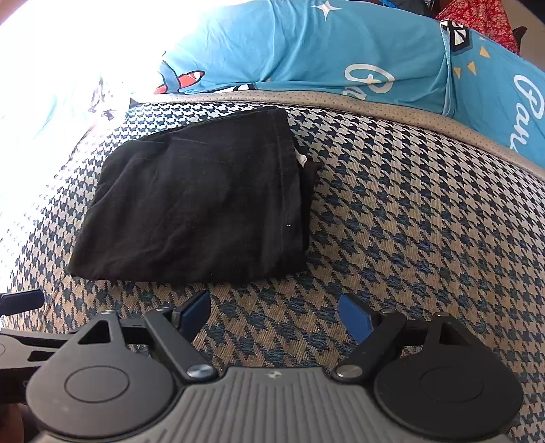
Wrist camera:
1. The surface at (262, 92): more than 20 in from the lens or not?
No
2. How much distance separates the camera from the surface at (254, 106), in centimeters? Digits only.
34.8
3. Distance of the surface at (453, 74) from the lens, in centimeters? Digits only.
24.3
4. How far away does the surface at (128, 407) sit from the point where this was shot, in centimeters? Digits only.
3.8
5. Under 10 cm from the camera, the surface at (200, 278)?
No
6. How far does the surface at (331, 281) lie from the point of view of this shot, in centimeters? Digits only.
19.7
